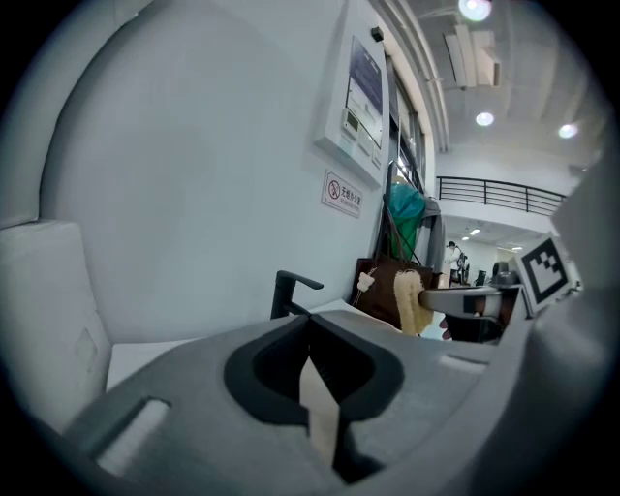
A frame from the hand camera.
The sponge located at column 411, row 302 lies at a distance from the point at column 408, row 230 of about 28.3 inches.
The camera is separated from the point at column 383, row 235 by 26.6 inches.
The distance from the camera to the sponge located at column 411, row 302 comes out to 6.5 inches.
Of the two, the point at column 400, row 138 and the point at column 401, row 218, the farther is the point at column 400, row 138.
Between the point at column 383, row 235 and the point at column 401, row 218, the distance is 7.4 inches.
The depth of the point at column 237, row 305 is 12.7 inches.
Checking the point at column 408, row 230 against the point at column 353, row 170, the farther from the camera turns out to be the point at column 408, row 230.
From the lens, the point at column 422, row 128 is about 115.3 inches away.
